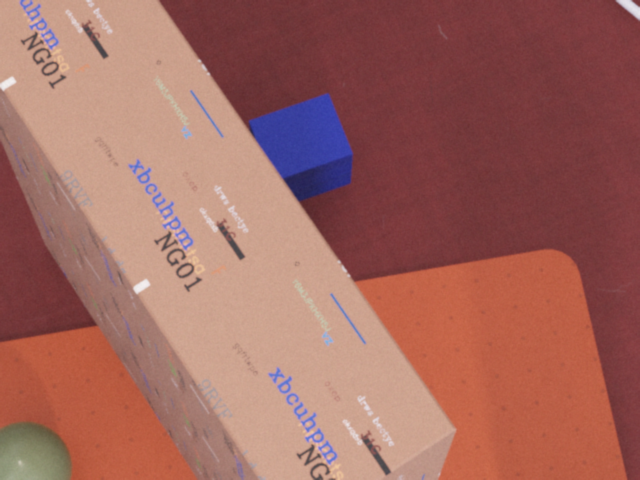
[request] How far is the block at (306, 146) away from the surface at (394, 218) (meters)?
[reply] 0.060
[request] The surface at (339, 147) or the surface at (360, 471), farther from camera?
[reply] surface at (339, 147)
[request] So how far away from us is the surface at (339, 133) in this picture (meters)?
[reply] 0.836
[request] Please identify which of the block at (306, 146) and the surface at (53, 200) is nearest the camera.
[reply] surface at (53, 200)
